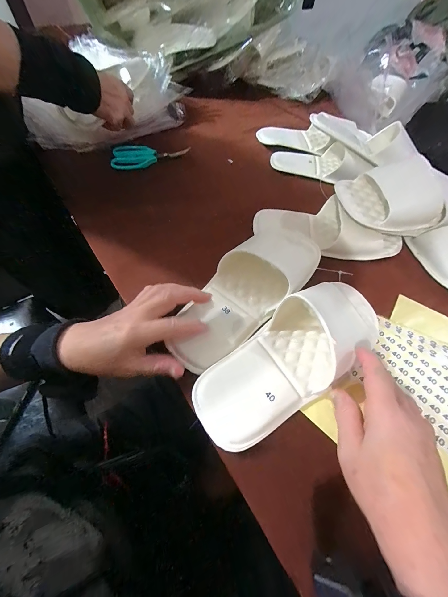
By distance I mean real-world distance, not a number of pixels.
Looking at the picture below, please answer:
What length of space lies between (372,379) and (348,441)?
0.06m

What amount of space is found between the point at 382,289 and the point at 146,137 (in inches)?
22.49

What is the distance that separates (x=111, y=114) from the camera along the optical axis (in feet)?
1.46

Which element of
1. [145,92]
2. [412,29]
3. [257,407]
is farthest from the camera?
[412,29]

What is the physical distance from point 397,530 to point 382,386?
0.09 m

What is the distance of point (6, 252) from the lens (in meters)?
0.66

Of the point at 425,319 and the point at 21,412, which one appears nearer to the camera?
the point at 425,319

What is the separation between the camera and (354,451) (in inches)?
7.03

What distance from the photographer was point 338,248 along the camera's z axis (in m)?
0.36

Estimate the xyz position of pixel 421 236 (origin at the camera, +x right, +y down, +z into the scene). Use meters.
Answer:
(0.304, -0.095, 0.370)

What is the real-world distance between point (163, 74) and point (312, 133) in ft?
1.17

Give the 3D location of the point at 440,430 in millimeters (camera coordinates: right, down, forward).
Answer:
(226, 138, 252)

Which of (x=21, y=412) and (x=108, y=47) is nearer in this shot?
(x=21, y=412)

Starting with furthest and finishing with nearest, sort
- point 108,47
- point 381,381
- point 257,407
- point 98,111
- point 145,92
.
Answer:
point 108,47 > point 145,92 > point 98,111 > point 257,407 > point 381,381

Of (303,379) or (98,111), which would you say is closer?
(303,379)

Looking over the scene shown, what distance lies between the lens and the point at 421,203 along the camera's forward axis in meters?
0.33

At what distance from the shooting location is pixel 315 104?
0.67 meters

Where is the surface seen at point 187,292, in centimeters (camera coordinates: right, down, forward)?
(-3.9, -0.6, 25.9)

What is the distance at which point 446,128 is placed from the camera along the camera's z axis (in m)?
0.70

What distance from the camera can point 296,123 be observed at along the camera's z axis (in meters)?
0.63

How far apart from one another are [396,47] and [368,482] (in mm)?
2604

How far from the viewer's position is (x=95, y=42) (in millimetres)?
651

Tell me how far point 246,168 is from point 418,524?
564 millimetres
